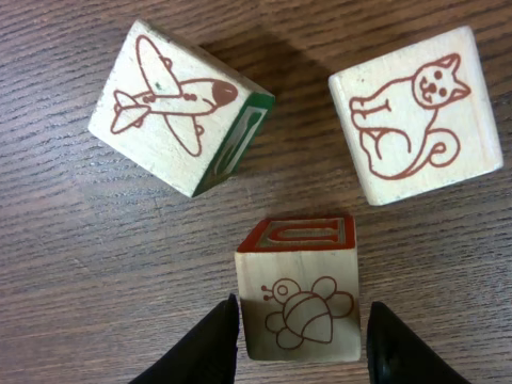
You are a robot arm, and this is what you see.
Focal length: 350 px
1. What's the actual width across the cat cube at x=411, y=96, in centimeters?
3.0
